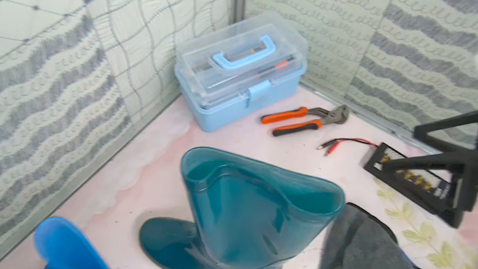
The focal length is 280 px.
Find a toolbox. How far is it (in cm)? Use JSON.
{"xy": [240, 70], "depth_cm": 55.3}
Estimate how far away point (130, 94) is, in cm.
60.9
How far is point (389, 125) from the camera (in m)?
0.66
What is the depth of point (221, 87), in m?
0.56
